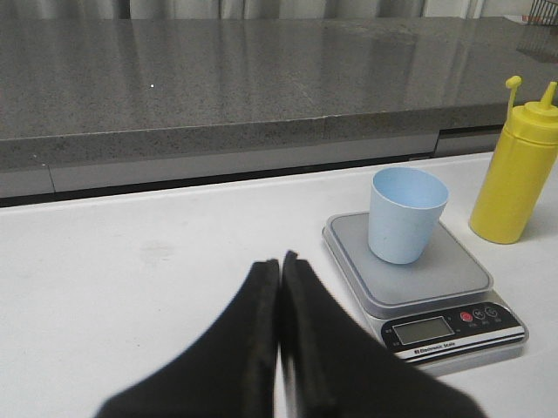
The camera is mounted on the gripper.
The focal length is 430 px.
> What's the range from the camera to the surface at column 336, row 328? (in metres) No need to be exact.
0.08 m
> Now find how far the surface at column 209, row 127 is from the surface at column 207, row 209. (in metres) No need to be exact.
0.11 m
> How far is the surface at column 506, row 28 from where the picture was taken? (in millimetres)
1183 mm
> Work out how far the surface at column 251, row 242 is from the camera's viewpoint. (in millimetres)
523 mm
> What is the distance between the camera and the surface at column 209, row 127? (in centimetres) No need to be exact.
57 cm
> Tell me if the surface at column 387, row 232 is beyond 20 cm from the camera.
Yes
